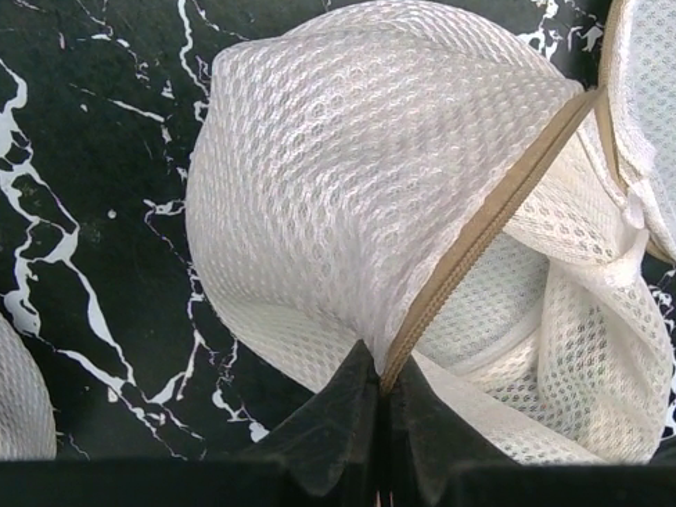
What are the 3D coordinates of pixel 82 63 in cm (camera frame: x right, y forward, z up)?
(-8.6, 21.3, 6.4)

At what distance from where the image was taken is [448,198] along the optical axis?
0.387 feet

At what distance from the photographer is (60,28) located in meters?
0.209

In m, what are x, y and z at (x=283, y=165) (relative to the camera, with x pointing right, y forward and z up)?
(-0.013, 0.154, 0.022)

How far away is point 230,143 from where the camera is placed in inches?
6.62

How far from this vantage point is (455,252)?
109 mm

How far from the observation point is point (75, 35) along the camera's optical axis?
0.210 metres

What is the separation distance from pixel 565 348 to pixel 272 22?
0.503 ft

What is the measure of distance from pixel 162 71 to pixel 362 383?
15.0cm

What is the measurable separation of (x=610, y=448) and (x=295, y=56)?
16.5cm

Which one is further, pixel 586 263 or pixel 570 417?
pixel 570 417

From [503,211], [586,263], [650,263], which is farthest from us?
[650,263]

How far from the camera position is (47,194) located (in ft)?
0.757

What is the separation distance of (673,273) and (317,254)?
189 mm

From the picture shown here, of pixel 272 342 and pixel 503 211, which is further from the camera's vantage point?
pixel 272 342

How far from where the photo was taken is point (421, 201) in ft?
0.400

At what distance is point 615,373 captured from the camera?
0.646ft

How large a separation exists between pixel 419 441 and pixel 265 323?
113 mm

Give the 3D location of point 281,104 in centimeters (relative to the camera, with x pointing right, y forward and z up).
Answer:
(-1.4, 16.0, 3.9)

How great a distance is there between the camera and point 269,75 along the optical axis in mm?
166

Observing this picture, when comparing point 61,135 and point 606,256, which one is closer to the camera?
point 606,256

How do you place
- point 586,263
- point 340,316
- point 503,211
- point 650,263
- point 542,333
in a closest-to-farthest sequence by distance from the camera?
point 503,211 → point 340,316 → point 586,263 → point 542,333 → point 650,263
